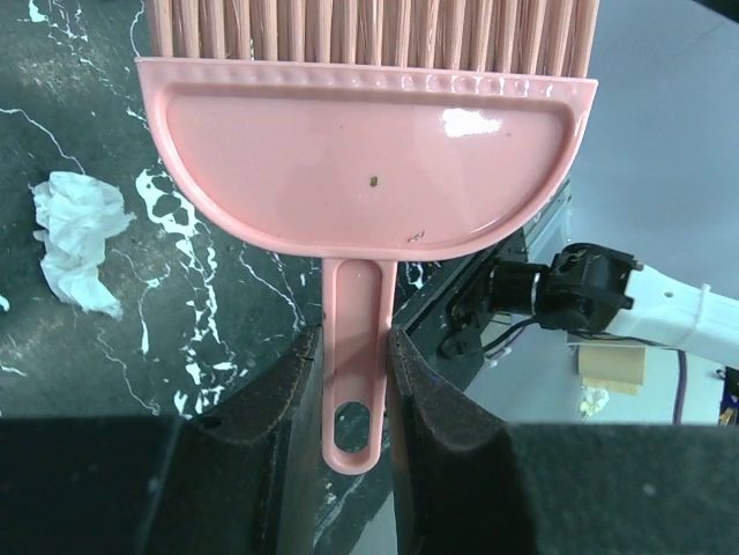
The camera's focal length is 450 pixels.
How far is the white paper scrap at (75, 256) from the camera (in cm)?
21.4
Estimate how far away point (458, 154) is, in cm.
12.5
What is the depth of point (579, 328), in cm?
46.6
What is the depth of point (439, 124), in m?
0.123
